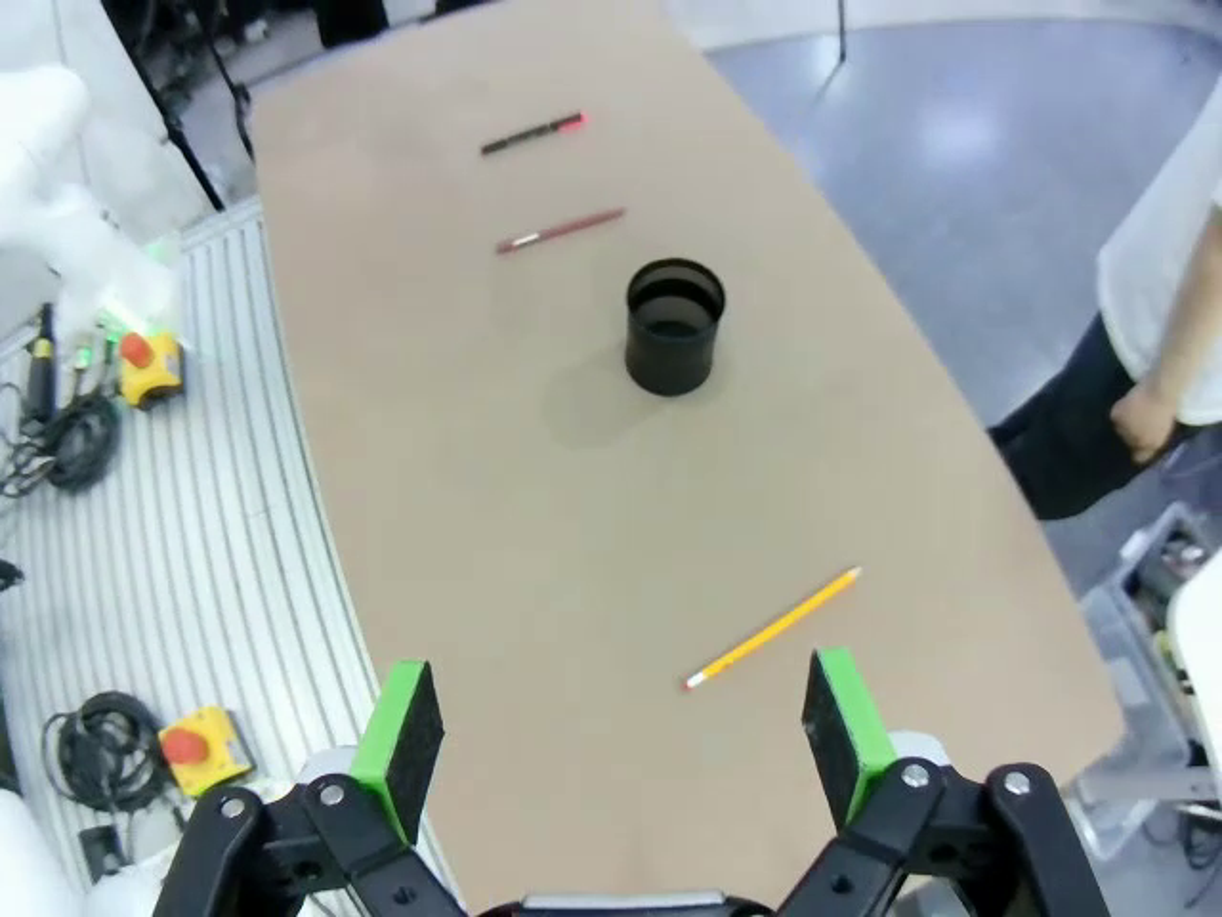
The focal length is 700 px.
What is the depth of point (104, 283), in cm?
72.4
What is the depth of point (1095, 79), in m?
2.249
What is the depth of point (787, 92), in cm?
210.7
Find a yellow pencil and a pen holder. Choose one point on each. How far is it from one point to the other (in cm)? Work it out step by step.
Yellow pencil: at (846, 577), depth ~ 56.1 cm
Pen holder: at (676, 297), depth ~ 60.8 cm
Difference across the image ~ 28.2 cm
Depth difference = 60.8 - 56.1 = 4.7 cm
Straight-line distance = sqrt(difference across the image**2 + depth difference**2) = sqrt(28.2**2 + 4.7**2) = 28.6 cm
